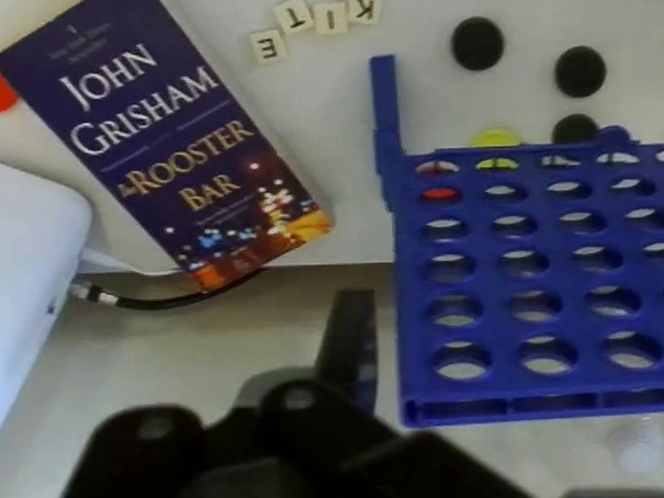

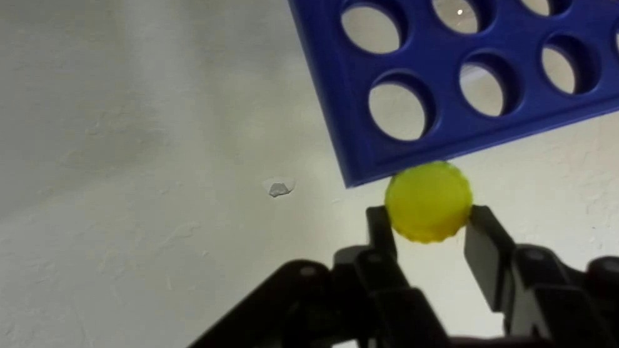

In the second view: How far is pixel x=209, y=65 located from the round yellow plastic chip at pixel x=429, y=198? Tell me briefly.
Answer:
Pixel x=209, y=65 and the round yellow plastic chip at pixel x=429, y=198 are 200 mm apart.
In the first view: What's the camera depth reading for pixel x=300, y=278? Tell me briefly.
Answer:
Pixel x=300, y=278 is at a depth of 625 mm.
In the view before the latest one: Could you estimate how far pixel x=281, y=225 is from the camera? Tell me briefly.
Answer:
The z-distance from the camera to pixel x=281, y=225 is 526 mm.
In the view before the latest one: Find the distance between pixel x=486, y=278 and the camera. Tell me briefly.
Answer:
Pixel x=486, y=278 is at a depth of 356 mm.
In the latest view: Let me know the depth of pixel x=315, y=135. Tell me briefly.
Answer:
The distance from the camera to pixel x=315, y=135 is 314 mm.
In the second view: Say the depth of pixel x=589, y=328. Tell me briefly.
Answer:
Pixel x=589, y=328 is at a depth of 85 mm.
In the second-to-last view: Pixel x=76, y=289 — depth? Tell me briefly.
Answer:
From the lens, pixel x=76, y=289 is about 562 mm away.
